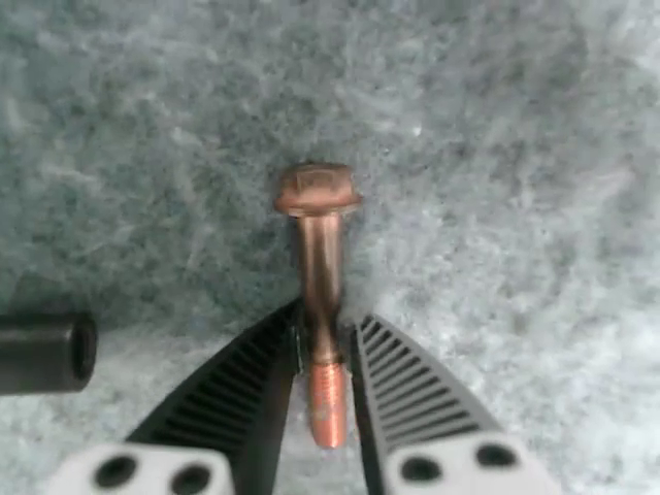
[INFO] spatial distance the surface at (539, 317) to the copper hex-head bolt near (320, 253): 2.6 in.
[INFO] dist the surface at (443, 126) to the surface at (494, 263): 1.5 in.
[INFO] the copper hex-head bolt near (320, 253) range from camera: 4.3 in.
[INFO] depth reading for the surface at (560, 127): 4.8 in.
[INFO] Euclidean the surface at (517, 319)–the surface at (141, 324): 3.9 in.
